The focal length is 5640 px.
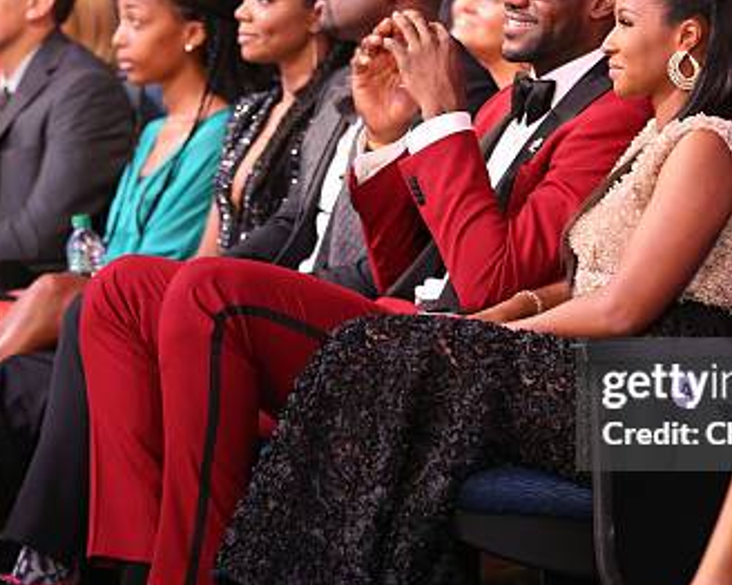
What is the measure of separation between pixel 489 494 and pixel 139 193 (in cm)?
370

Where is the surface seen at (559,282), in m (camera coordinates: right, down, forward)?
(0.36, -0.02, 10.47)

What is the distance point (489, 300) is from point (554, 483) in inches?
34.1

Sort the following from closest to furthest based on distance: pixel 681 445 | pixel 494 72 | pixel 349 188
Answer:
pixel 681 445 < pixel 349 188 < pixel 494 72

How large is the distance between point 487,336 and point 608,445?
1.36 ft

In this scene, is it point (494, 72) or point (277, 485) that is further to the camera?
point (494, 72)

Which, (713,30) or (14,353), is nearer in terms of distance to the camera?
(713,30)

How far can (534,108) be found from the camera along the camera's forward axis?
1108 centimetres

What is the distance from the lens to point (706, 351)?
30.8 ft

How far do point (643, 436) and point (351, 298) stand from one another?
1.20 metres

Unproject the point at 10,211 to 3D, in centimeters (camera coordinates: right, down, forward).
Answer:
(-88, -20, 1391)

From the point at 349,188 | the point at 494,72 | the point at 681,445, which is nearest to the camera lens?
the point at 681,445

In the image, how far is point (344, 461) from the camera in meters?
9.65

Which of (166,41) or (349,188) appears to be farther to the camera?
(166,41)

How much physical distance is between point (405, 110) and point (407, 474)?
1878mm

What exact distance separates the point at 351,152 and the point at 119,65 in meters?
1.82

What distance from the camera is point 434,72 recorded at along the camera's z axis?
35.0 feet

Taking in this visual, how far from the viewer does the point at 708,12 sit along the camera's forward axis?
10.0 m

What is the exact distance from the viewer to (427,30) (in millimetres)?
10822

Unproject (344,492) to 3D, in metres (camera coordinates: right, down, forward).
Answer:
(-0.04, 0.34, 9.66)

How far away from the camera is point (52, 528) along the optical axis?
10.8 metres

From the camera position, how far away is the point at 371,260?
444 inches

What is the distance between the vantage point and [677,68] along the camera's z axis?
1007 cm
